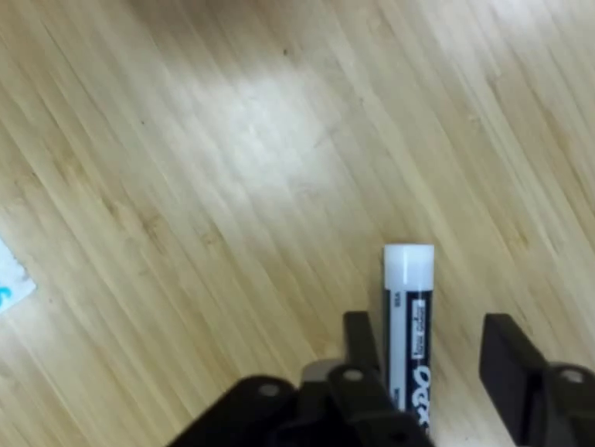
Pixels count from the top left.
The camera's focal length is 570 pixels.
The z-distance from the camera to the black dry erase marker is 7.9 in.
